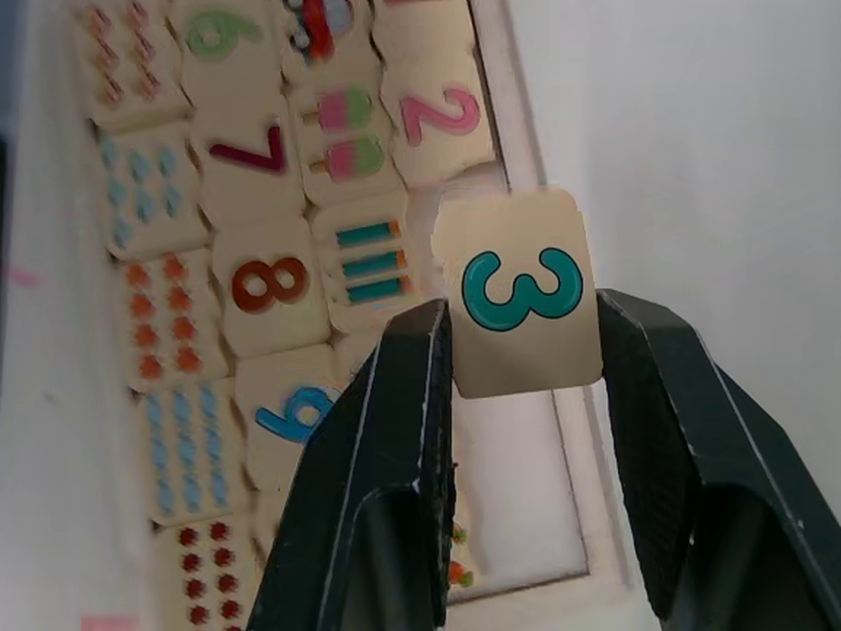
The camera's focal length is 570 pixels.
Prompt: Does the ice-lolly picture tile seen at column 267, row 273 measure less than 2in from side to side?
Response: yes

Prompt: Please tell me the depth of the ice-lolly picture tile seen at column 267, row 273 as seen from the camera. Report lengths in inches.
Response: 6in

